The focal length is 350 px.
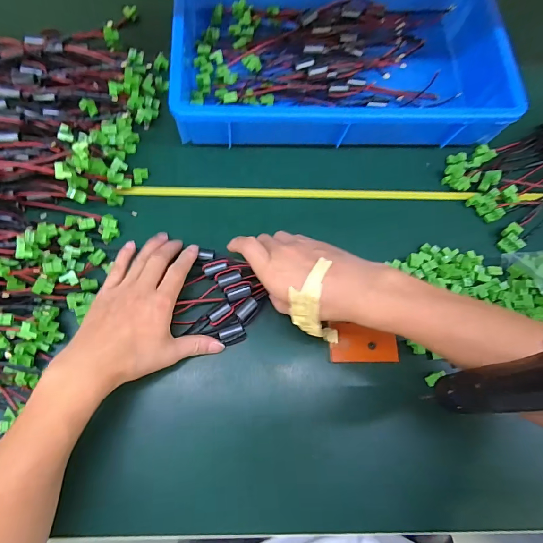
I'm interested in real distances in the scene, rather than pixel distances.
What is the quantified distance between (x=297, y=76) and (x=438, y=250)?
12.00 inches

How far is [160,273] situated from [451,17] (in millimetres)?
607

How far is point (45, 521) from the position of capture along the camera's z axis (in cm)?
27.6

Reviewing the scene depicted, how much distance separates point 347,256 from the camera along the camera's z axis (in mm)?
335

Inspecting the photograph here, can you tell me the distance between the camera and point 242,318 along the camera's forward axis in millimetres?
394

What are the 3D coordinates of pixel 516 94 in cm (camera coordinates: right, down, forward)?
(30.6, -22.0, 47.4)

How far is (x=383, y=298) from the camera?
30.7cm

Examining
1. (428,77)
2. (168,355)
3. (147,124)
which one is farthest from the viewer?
(428,77)

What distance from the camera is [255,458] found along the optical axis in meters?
0.411

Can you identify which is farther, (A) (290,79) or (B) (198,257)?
(A) (290,79)

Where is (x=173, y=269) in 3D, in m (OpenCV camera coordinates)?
(-0.109, -0.001, 0.374)

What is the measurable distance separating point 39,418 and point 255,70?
1.694ft

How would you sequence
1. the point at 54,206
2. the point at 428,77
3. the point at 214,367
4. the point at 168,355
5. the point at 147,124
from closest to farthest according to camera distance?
the point at 168,355 → the point at 214,367 → the point at 54,206 → the point at 147,124 → the point at 428,77

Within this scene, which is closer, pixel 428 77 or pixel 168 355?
pixel 168 355

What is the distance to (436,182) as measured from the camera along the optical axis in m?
0.505

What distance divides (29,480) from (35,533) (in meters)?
0.052

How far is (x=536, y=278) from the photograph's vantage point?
0.428m

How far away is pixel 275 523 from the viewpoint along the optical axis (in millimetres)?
410

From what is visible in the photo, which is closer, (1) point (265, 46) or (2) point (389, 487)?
(2) point (389, 487)

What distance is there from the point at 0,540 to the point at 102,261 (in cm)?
27.4

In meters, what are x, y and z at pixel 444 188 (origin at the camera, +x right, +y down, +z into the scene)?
(0.236, -0.112, 0.503)

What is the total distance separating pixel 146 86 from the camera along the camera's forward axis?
48.4 cm

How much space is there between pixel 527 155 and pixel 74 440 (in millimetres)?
658
